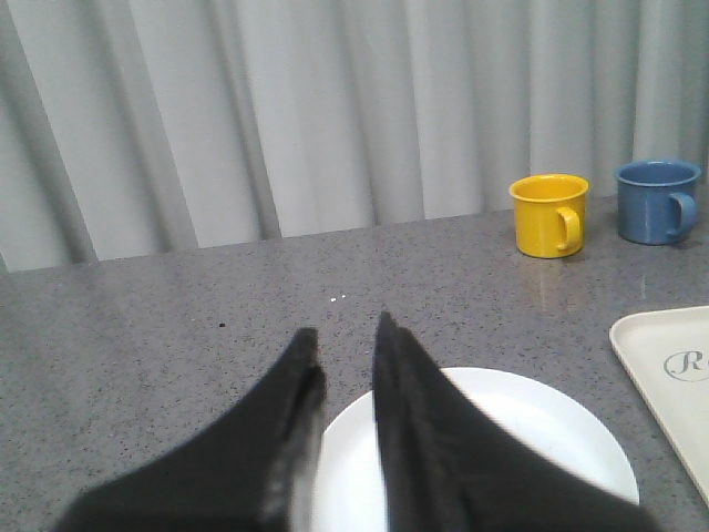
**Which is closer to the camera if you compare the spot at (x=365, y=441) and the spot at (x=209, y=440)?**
the spot at (x=209, y=440)

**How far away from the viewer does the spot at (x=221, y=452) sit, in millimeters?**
69 millimeters

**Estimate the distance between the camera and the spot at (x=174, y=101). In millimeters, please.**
669 millimeters

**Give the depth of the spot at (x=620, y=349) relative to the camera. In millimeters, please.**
398 millimeters

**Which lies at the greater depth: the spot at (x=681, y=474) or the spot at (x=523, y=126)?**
the spot at (x=523, y=126)

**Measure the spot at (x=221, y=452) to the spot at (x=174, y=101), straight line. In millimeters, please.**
664 millimeters

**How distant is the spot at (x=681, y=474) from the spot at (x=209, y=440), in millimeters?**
331 millimeters

